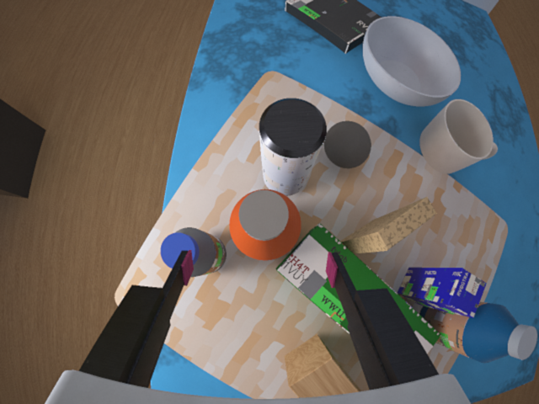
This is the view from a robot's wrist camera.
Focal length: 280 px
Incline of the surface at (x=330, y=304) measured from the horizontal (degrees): 0
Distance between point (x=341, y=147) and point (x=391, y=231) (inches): 5.1
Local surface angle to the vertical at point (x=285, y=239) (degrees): 25
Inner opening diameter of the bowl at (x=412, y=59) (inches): 5.7
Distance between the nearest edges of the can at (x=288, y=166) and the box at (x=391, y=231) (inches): 3.0
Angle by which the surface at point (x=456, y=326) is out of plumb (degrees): 0
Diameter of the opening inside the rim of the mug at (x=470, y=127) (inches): 3.1
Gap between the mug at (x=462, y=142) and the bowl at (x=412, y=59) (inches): 0.4
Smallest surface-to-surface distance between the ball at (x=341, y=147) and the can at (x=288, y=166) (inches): 1.0
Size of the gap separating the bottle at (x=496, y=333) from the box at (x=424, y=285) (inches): 0.3
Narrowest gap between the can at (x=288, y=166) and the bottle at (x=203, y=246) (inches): 3.3
